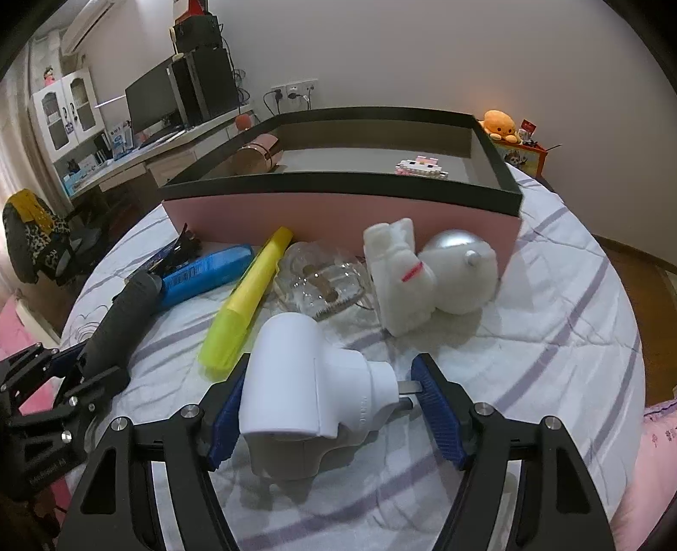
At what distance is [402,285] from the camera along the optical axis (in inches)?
4.18

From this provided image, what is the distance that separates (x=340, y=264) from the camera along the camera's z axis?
0.520ft

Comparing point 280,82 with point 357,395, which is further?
point 280,82

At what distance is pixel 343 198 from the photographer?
14.4 cm

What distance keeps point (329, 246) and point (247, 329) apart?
0.238ft

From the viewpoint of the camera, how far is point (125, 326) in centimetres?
12.9

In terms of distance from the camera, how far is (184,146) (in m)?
0.805

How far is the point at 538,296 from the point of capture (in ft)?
0.417

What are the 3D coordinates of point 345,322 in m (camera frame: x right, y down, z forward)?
(0.004, 0.024, 0.134)

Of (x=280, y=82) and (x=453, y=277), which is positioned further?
(x=280, y=82)

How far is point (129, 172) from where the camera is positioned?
894 mm

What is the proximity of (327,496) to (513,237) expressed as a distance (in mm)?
153

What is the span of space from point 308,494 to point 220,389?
0.054 meters

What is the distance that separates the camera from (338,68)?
936mm

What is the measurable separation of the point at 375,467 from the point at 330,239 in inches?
5.16

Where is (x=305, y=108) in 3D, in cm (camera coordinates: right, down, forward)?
(-15.6, -82.1, 110.8)

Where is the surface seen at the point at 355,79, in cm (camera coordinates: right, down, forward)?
(8.1, -90.1, 96.5)

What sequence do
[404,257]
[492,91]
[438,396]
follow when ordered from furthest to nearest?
[492,91] > [404,257] > [438,396]

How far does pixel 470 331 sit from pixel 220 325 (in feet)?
0.416

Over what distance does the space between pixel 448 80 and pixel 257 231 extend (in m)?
1.212

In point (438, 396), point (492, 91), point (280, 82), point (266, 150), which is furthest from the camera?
point (280, 82)

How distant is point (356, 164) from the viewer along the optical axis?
279 mm

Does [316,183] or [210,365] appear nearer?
[210,365]
